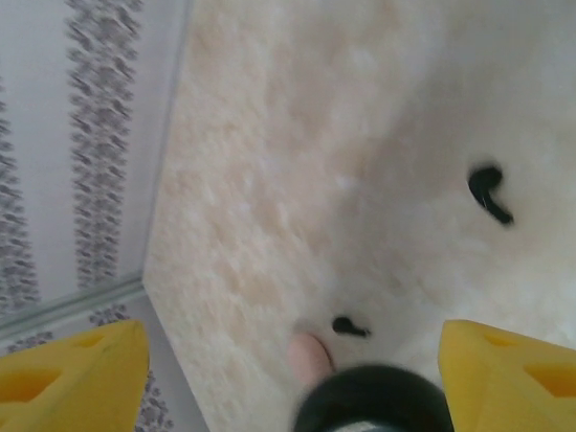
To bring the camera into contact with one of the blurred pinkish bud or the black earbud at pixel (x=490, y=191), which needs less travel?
the black earbud
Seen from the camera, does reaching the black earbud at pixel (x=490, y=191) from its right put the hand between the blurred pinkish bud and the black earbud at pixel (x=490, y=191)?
no
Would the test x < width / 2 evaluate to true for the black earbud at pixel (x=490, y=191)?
no
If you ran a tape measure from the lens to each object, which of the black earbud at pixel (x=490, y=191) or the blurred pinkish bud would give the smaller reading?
the black earbud
